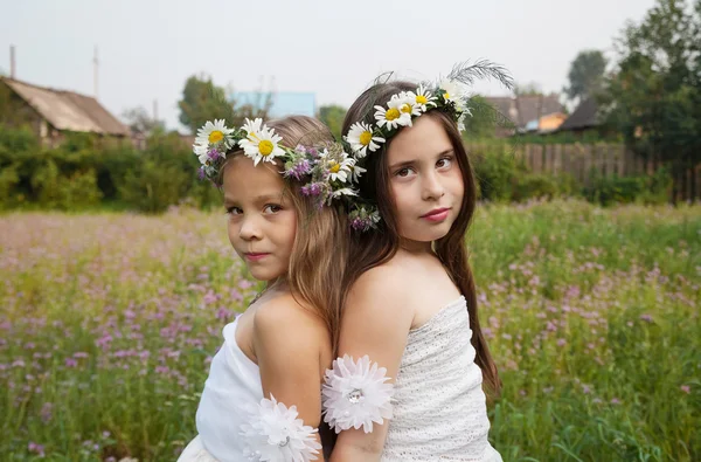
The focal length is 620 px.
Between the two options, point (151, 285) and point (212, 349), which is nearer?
point (212, 349)

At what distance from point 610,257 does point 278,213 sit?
4.95m

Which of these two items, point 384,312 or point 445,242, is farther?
point 445,242

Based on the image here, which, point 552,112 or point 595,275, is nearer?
point 595,275

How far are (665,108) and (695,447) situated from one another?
42.1 feet

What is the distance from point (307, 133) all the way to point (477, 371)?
0.82 metres

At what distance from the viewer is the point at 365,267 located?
158 centimetres

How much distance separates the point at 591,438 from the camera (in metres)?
2.52

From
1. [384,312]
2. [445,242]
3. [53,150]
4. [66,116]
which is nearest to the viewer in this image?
[384,312]

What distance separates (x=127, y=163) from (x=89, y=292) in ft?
39.3

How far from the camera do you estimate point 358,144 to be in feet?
5.29

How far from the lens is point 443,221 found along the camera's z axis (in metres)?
1.64

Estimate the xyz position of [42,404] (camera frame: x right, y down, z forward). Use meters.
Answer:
(-1.51, 0.85, 3.06)

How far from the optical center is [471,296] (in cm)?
201

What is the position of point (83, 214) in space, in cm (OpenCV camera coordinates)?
(-504, -31, 1175)

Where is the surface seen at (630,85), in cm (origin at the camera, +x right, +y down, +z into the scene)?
(666, -345, 1480)

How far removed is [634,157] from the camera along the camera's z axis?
14148 millimetres

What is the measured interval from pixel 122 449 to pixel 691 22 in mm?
15521

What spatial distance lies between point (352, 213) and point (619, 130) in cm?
1492

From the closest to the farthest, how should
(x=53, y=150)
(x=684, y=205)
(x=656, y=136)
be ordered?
(x=684, y=205) → (x=656, y=136) → (x=53, y=150)

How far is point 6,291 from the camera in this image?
17.3 feet

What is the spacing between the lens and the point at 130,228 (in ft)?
27.4

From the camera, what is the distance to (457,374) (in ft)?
5.56
